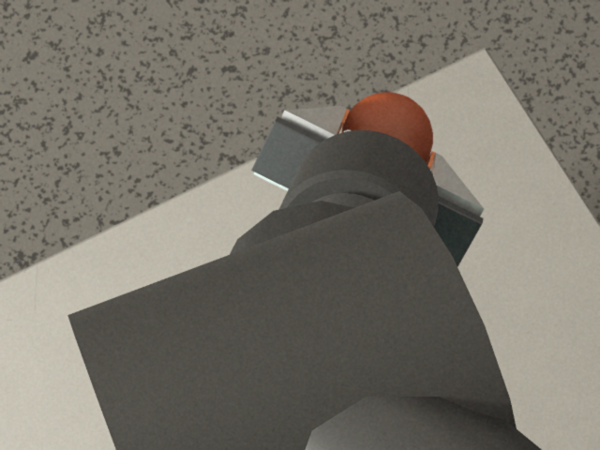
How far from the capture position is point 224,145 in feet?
5.501

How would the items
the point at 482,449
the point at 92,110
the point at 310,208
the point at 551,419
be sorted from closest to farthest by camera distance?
1. the point at 482,449
2. the point at 310,208
3. the point at 551,419
4. the point at 92,110

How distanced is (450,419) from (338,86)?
1.281 meters

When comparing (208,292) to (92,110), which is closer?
(208,292)

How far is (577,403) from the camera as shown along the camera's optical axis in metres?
0.928

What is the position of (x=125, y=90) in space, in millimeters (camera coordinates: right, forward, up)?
(-185, 1701, 142)

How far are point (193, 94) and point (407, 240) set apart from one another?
125.6 centimetres

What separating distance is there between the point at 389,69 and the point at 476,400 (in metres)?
1.284

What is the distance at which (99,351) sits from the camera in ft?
1.469

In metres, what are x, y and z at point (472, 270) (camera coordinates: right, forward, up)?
(0.102, 0.959, -0.027)

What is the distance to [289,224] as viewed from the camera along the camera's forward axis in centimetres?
52.2

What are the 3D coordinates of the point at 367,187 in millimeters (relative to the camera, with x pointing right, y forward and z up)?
(25, 583, 14)

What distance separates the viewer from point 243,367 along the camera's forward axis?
0.440 metres

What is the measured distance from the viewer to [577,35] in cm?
172.7

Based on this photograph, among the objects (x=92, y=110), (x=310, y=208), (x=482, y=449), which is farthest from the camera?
(x=92, y=110)

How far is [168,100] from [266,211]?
2.439 ft

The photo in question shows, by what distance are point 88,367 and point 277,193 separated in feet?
1.765

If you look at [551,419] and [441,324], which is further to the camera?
[551,419]

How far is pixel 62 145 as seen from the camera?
1676mm

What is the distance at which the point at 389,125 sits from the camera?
0.677 meters

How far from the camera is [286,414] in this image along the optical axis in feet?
1.432

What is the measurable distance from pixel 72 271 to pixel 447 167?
348mm

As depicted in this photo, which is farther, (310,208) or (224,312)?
(310,208)
